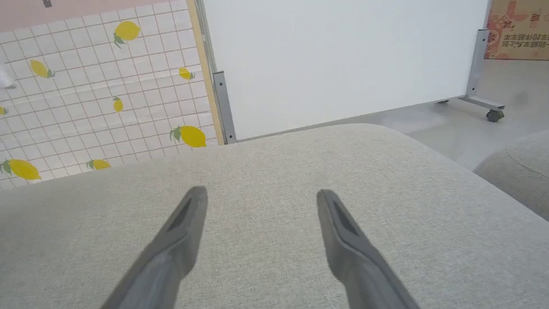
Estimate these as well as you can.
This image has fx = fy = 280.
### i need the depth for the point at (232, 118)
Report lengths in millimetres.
That's 1137 millimetres.

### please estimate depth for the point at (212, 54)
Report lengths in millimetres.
It's 1014 millimetres away.

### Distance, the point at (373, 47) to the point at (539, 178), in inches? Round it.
~35 inches

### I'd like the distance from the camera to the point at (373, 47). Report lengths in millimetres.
The camera is 1154 millimetres from the point at (373, 47).

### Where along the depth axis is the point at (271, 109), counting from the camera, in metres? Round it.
The camera is 1.16 metres from the point at (271, 109).

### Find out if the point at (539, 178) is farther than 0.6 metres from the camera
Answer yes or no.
No

